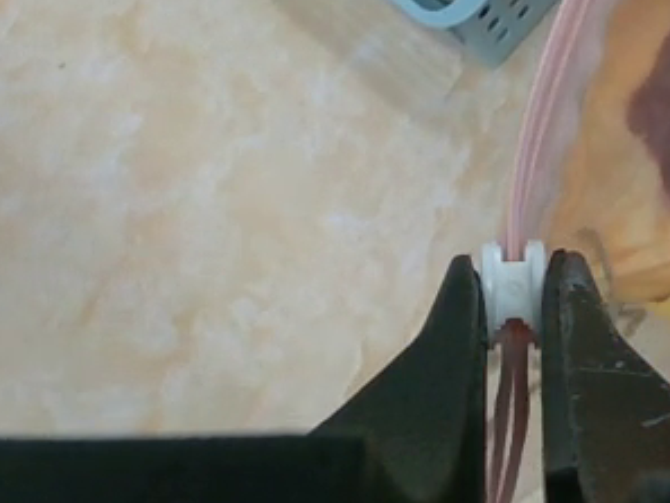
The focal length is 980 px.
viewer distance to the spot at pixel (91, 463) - 3.6 centimeters
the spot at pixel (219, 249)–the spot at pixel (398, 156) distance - 10.5 centimeters
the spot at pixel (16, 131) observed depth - 59.0 centimeters
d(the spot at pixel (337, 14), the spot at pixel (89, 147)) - 15.8 centimeters
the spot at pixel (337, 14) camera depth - 51.1 centimeters
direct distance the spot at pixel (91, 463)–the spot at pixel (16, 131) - 58.4 centimeters
